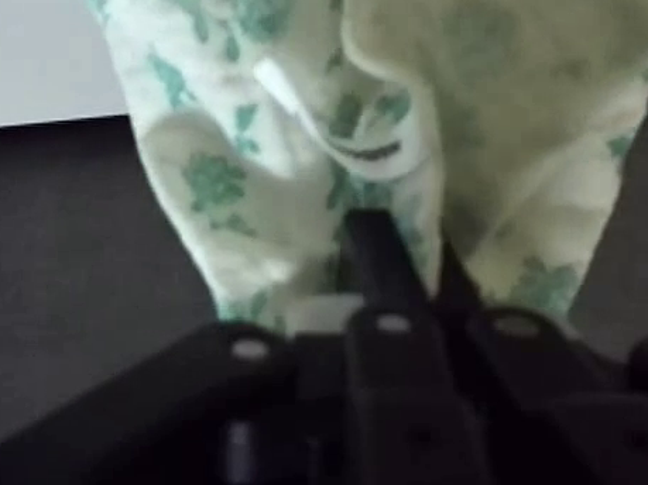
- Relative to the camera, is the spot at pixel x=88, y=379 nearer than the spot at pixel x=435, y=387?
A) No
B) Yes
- A)
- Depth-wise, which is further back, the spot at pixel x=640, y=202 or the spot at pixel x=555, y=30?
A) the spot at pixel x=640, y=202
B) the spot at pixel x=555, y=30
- A)
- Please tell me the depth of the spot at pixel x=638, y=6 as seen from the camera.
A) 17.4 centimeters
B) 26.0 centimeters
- A)
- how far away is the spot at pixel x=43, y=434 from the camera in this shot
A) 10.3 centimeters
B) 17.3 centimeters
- A)
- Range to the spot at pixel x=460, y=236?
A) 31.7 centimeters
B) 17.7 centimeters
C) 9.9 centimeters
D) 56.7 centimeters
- B)
